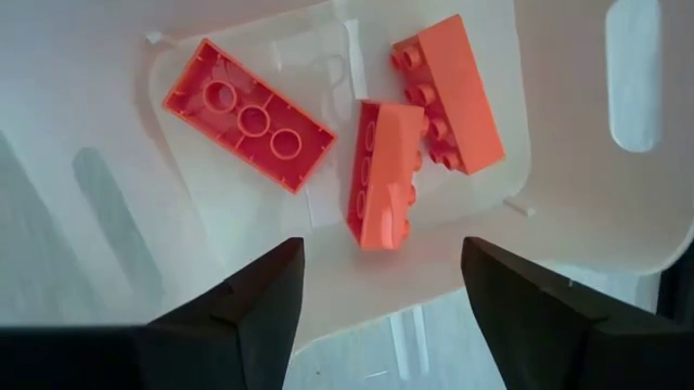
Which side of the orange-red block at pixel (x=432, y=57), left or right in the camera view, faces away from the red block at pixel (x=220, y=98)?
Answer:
right
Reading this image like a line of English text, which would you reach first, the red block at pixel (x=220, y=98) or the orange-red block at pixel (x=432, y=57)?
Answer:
the red block
